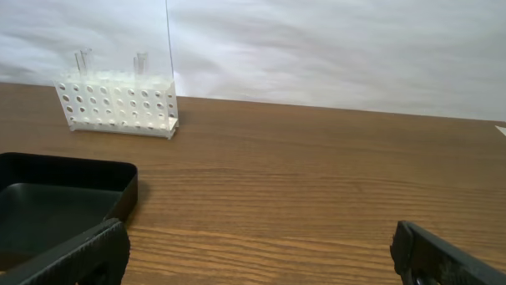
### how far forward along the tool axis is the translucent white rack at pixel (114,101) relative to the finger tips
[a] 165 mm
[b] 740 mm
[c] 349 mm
c

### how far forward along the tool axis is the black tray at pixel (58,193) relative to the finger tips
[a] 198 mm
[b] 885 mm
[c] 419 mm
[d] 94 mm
a

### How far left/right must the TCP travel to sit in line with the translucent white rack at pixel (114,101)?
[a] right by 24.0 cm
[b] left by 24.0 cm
b

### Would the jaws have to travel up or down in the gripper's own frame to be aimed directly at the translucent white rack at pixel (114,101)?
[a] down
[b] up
a

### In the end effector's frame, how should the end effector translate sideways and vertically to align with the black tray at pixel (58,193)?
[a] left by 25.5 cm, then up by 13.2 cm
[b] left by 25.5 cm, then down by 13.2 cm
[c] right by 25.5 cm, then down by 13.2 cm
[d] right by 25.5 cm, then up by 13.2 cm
b

